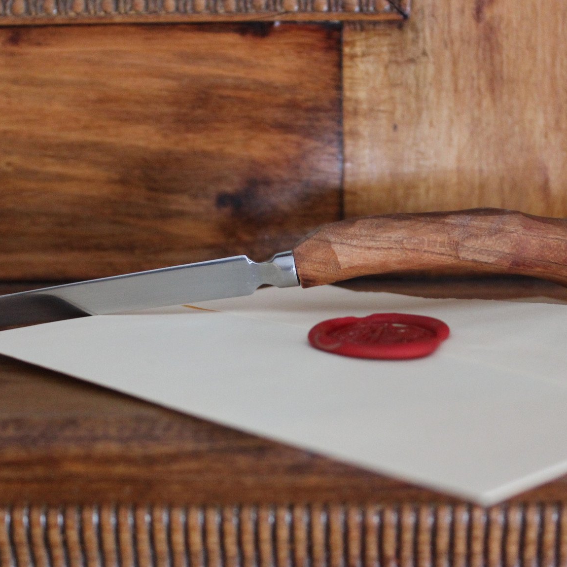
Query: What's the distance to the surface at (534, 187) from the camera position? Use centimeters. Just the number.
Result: 31.9
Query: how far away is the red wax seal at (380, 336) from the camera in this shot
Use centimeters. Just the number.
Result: 21.2
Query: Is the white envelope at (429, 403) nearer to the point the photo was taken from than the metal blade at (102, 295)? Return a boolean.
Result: True
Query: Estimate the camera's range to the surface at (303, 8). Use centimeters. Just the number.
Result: 30.6
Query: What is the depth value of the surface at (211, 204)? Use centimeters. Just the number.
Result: 32.3
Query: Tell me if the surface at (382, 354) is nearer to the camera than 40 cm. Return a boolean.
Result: True
